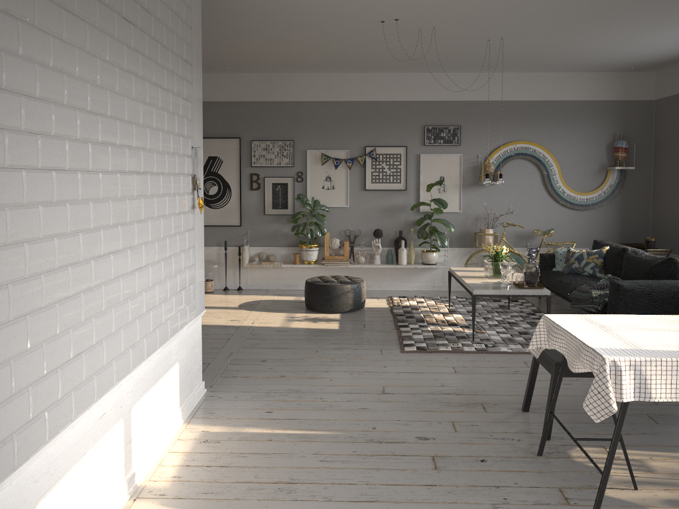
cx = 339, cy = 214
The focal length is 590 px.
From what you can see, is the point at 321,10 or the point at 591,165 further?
the point at 591,165

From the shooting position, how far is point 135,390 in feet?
9.66

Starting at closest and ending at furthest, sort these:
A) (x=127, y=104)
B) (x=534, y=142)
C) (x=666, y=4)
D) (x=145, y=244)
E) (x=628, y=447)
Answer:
(x=127, y=104) → (x=145, y=244) → (x=628, y=447) → (x=666, y=4) → (x=534, y=142)

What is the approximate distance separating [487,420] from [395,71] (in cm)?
532

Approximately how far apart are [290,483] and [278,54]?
5.10m

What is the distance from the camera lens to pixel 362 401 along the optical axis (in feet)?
13.2

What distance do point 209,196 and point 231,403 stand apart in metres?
4.59

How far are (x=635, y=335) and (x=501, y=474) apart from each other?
3.25ft

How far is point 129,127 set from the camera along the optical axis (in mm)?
2792

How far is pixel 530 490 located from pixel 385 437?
898mm

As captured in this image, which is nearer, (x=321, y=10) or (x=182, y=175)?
(x=182, y=175)

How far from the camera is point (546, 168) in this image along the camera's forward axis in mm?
8014

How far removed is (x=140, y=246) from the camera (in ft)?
9.67

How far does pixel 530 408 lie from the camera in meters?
3.92

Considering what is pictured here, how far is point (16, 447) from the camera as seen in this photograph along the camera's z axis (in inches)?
73.6

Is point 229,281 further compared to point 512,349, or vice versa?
point 229,281

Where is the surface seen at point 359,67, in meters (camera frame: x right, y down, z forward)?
(0.26, -1.92, 7.67)

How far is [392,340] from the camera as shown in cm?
558

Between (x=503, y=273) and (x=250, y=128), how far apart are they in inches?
163

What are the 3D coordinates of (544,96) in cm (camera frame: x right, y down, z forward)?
(280, -161, 800)

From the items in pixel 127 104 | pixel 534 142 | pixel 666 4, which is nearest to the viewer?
pixel 127 104

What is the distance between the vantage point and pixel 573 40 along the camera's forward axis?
6.18m

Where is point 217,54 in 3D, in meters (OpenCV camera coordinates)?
(-1.43, -1.87, 6.84)
